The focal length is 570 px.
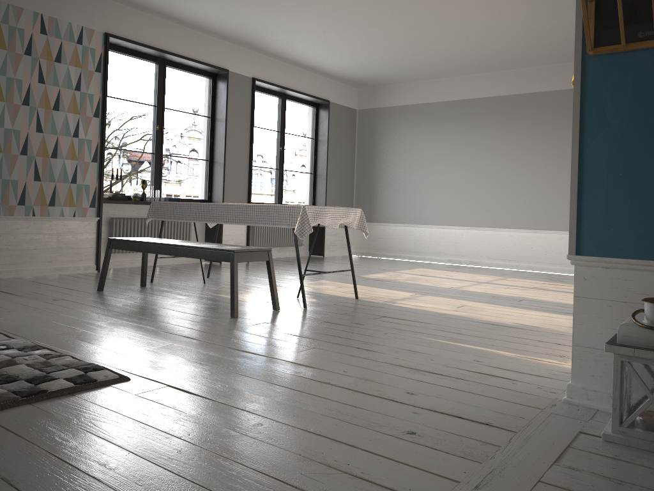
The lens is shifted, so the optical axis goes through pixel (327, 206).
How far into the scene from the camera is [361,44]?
7.54 meters

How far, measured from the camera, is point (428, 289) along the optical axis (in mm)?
5713

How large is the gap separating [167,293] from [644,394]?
3.79m

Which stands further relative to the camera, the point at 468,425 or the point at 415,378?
the point at 415,378

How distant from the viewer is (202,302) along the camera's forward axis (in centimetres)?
441

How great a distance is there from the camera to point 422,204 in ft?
30.8

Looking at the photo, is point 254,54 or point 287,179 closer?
point 254,54

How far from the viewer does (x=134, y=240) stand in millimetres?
4611

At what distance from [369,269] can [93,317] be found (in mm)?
4457

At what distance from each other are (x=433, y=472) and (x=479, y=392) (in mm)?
841

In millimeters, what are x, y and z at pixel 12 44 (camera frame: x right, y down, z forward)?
(-3026, -1561, 5436)

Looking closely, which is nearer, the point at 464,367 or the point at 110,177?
the point at 464,367

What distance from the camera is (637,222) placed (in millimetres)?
2170

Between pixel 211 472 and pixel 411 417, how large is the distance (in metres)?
0.80

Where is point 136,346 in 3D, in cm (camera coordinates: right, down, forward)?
(-99, 73, 295)

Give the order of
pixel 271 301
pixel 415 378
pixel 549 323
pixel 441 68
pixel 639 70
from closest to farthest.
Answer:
pixel 639 70 < pixel 415 378 < pixel 549 323 < pixel 271 301 < pixel 441 68

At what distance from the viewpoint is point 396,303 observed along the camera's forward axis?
15.5 feet

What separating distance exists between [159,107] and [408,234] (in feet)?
15.0

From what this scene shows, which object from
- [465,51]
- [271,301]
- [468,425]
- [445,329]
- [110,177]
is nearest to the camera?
[468,425]

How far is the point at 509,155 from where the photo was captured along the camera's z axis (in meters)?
8.53

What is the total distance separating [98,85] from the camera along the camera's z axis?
6160 mm

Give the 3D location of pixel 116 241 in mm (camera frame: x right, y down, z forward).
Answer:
(-1765, 289, 4740)

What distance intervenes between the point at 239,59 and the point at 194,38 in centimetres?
80
